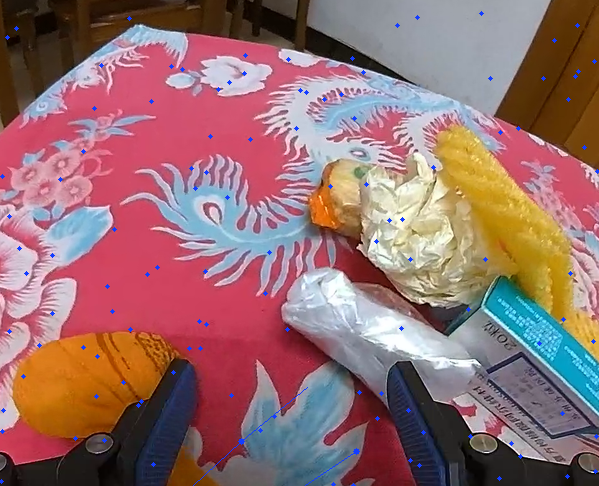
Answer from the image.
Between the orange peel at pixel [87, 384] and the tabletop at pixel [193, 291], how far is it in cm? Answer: It comes to 5.9 centimeters.
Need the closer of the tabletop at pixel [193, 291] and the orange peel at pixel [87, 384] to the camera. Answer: the orange peel
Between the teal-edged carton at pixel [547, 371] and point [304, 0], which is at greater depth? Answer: I think point [304, 0].
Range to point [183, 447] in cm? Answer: About 11.2 centimeters from the camera.
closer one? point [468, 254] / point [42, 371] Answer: Point [42, 371].
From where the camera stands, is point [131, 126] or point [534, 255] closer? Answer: I'd say point [534, 255].
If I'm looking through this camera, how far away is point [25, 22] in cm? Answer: The depth is 79.9 centimeters.
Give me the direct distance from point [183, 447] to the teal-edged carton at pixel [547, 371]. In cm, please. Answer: roughly 12.6 centimeters
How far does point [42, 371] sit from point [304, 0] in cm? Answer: Estimated: 176.5 centimeters.
